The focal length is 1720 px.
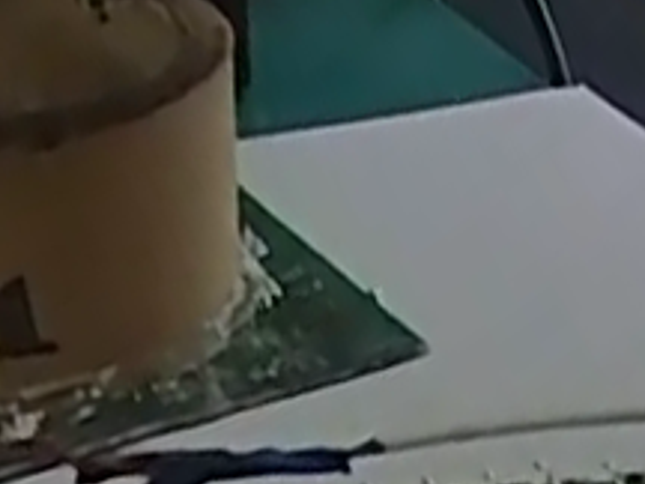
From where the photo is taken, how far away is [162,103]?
32.7 centimetres

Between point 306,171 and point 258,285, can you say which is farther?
point 306,171

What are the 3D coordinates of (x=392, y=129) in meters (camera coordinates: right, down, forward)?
(0.019, -0.030, 0.466)

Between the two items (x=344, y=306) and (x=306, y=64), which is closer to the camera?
(x=344, y=306)

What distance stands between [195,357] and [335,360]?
0.028 metres

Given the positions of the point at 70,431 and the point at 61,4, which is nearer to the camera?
the point at 70,431

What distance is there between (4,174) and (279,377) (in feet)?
0.231

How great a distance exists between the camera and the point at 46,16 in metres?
0.394

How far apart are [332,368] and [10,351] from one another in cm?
6.4

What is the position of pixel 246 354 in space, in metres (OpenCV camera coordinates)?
(-0.016, 0.023, 0.355)

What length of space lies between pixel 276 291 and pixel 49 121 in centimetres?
8.1

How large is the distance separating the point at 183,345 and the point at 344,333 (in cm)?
3.5

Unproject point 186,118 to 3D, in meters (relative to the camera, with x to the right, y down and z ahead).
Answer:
(-0.026, -0.024, 0.336)

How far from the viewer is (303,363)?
352 millimetres

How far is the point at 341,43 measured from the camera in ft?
2.168

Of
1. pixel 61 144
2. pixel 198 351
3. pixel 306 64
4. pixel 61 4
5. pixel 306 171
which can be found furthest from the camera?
pixel 306 64

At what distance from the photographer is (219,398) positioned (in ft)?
1.115

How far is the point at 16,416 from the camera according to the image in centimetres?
32.9

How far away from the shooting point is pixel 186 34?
14.10 inches

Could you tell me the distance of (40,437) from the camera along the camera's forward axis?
32.8cm

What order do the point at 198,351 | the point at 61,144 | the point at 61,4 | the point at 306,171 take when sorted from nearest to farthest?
the point at 61,144 → the point at 198,351 → the point at 61,4 → the point at 306,171

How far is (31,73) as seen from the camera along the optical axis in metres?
0.401
